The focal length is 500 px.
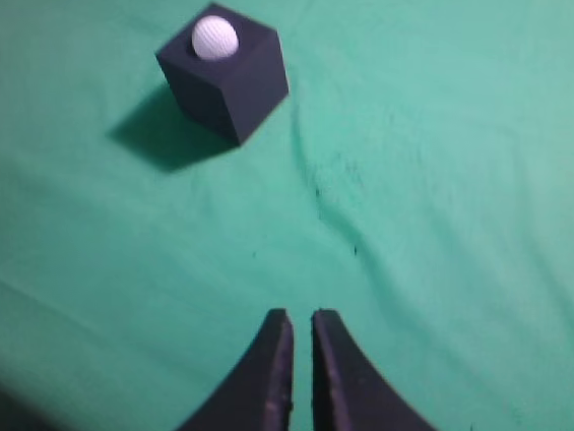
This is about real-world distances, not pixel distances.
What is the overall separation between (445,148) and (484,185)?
0.05 m

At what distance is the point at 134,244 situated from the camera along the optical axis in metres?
0.45

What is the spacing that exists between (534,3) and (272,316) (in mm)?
564

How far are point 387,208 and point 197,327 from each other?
0.615 ft

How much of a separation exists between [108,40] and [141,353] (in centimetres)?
38.7

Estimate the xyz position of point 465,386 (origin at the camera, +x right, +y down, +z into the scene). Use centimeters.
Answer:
(12.6, 12.1, 35.4)

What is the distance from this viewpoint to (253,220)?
446 millimetres

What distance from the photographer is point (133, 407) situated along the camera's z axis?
37.7 cm

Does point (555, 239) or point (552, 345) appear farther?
point (555, 239)

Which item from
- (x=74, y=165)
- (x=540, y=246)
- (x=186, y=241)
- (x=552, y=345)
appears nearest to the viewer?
(x=552, y=345)

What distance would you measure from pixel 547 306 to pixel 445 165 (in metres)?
0.14

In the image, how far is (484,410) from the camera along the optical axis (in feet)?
1.13

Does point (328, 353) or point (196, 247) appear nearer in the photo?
point (328, 353)

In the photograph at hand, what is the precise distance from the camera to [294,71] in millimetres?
531

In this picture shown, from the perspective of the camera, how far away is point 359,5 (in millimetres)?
569

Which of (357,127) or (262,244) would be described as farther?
(357,127)

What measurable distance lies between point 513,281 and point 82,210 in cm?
38.1

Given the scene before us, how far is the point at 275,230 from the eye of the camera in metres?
0.44

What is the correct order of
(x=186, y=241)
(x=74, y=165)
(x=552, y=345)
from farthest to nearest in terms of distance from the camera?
(x=74, y=165) > (x=186, y=241) > (x=552, y=345)

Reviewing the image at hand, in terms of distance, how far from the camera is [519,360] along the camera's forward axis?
358mm

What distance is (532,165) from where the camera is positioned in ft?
1.43

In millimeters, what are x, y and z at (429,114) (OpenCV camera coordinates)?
(138, -98, 479)

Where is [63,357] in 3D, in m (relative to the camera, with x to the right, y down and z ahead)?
(-0.175, 0.111, 0.402)
